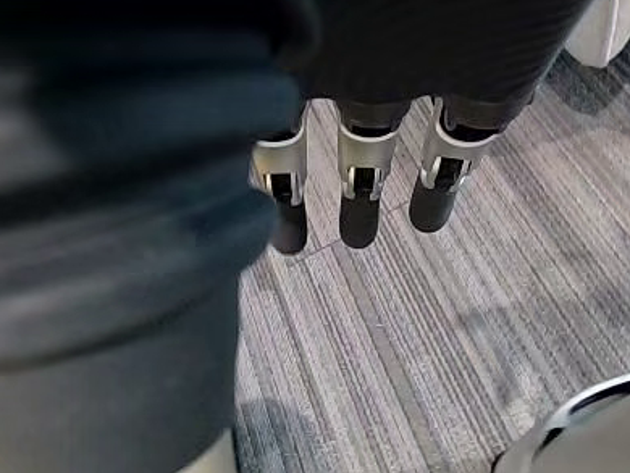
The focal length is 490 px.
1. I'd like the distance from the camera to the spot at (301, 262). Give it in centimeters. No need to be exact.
Somewhere near 73 cm.
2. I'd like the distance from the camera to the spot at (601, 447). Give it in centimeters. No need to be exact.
Somewhere near 9 cm.
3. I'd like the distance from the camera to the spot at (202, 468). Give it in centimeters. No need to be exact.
Somewhere near 6 cm.
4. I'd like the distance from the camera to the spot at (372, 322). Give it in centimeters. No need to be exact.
Somewhere near 65 cm.
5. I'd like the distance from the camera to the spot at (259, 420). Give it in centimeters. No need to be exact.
Somewhere near 65 cm.
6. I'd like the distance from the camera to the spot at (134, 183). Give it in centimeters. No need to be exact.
Somewhere near 5 cm.
